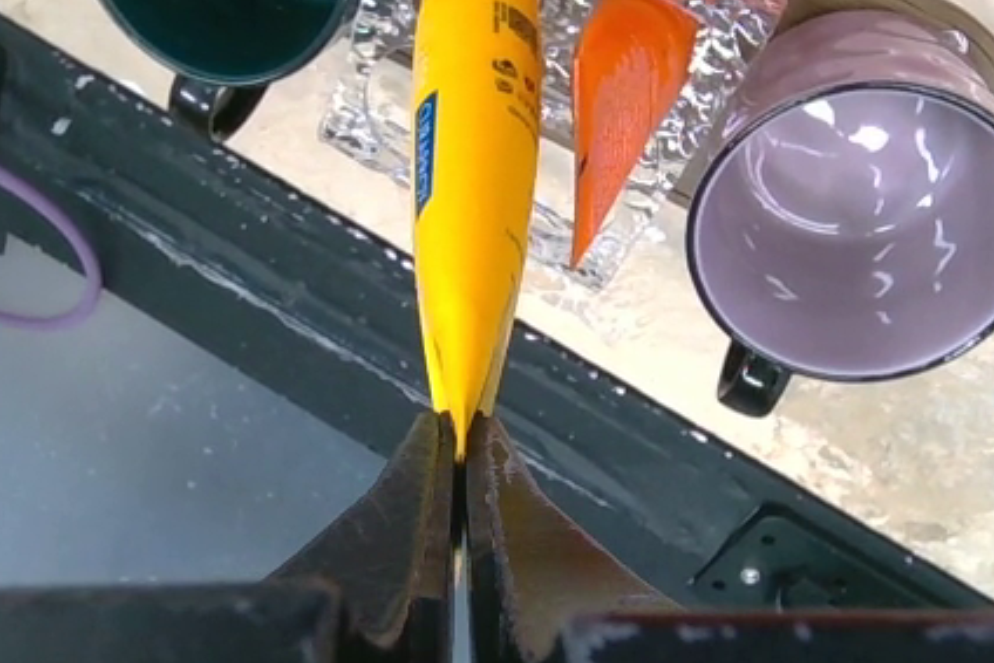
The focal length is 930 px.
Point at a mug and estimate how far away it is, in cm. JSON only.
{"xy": [870, 216], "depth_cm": 31.6}
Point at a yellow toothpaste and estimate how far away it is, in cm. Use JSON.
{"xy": [477, 104], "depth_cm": 17.4}
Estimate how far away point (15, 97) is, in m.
0.434
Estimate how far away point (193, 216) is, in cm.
44.3
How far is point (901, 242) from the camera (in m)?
0.303
